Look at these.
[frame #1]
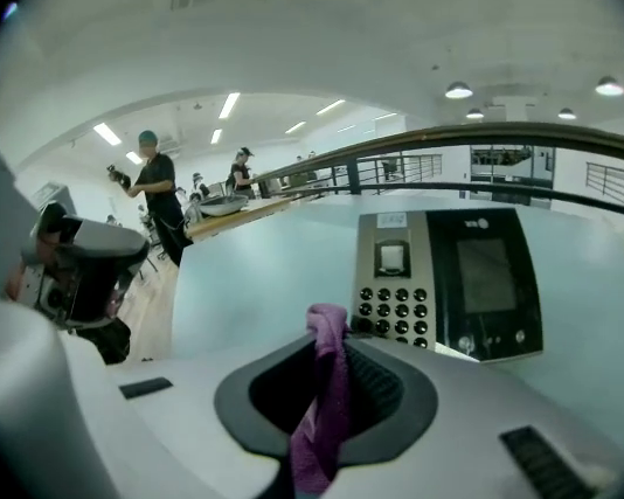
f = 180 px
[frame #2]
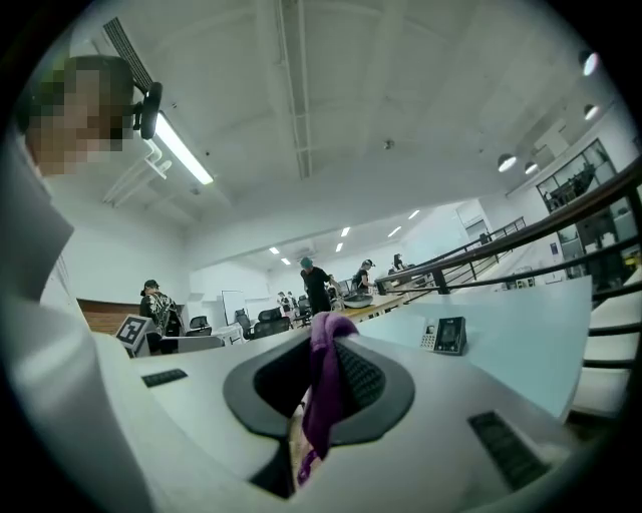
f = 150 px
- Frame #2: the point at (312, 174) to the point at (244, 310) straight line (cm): 429.1
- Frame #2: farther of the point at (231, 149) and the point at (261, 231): point at (261, 231)
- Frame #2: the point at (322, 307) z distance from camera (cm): 234.7
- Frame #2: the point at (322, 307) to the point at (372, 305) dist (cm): 86.1
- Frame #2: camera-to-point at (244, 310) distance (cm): 422.9
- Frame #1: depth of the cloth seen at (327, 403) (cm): 8.3
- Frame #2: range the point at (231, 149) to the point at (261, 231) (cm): 154.1
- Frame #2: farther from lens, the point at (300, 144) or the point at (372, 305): point at (300, 144)
